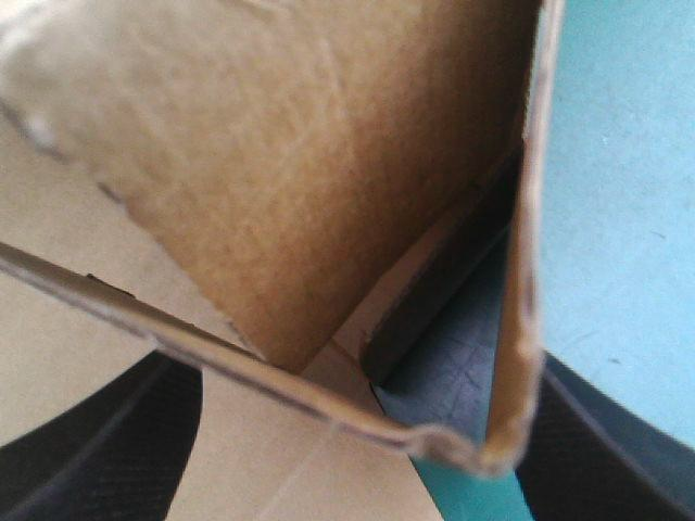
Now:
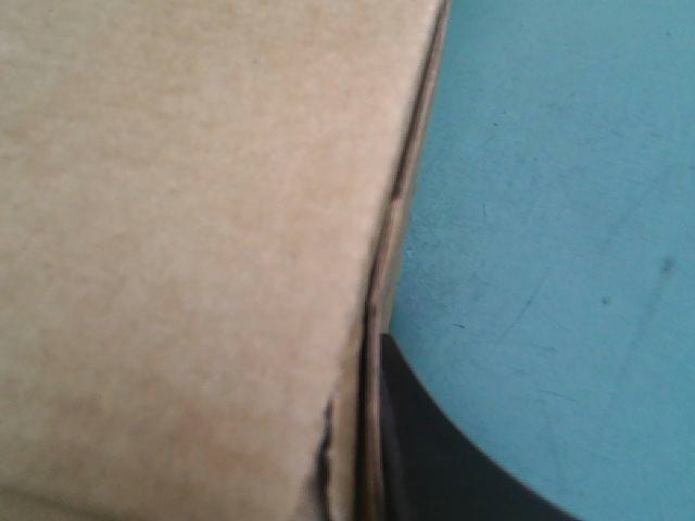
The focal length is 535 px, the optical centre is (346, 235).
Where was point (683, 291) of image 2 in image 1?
out of view
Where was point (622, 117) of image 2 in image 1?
out of view
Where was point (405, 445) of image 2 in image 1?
on the gripper
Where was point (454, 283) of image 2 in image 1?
[652, 182]
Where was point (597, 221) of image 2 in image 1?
out of view
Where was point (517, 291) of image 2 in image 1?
out of view
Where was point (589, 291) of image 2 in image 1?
out of view
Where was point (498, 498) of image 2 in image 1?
on the gripper
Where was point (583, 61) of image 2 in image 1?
out of view
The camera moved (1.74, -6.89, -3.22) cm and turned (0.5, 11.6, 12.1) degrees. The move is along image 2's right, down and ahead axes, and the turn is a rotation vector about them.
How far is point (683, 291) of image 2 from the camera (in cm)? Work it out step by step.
Same point in image 1: out of view, so can't triangulate
Depth by eye ≈ 27.4 cm
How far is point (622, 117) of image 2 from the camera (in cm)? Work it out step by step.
Same point in image 1: out of view, so can't triangulate
Depth by eye ≈ 30.7 cm
